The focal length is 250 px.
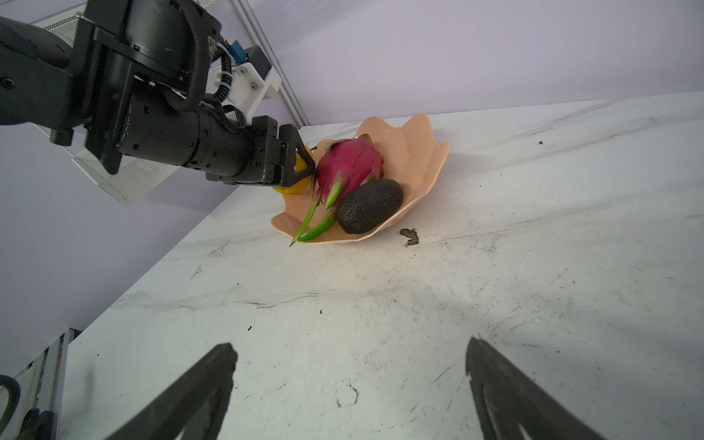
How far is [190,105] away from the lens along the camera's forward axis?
19.2cm

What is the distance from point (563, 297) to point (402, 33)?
456mm

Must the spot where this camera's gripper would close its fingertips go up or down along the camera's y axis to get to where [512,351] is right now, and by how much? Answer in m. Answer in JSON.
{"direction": "down", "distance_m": 0.049}

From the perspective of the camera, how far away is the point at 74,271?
0.509 metres

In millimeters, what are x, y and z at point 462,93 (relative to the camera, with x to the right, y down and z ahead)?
(212, -206, 458)

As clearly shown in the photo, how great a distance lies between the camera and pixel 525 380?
69mm

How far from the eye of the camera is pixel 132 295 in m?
0.501

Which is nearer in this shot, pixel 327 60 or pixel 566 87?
pixel 566 87

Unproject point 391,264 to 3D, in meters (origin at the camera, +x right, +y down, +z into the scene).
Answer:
(0.050, 0.058, 0.289)

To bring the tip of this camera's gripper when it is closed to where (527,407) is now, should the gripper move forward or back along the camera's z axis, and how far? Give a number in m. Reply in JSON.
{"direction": "back", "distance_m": 0.031}

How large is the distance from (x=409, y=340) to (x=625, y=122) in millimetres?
341

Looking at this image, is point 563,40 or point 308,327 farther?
point 563,40

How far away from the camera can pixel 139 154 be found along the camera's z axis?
0.191 meters

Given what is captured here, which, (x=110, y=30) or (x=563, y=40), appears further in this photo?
(x=563, y=40)

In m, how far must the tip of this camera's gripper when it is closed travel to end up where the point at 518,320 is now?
0.179

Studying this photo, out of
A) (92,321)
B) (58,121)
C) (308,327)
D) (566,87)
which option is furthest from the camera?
(92,321)

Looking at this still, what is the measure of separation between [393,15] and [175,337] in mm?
607

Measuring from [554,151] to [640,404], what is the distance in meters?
0.244

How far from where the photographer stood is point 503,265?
0.772ft

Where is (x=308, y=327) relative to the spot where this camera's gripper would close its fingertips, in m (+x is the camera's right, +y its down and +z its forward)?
(-0.043, 0.071, 0.184)

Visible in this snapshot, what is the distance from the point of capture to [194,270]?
46.8 centimetres

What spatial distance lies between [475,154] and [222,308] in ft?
1.383

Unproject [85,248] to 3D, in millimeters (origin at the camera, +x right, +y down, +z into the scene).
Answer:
(-546, 70, 513)

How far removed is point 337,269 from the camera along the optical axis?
31.8 cm

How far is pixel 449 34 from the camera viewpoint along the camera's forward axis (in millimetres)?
408

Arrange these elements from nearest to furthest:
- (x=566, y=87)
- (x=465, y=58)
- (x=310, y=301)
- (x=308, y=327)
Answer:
(x=308, y=327), (x=310, y=301), (x=566, y=87), (x=465, y=58)

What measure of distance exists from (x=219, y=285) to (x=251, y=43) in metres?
0.606
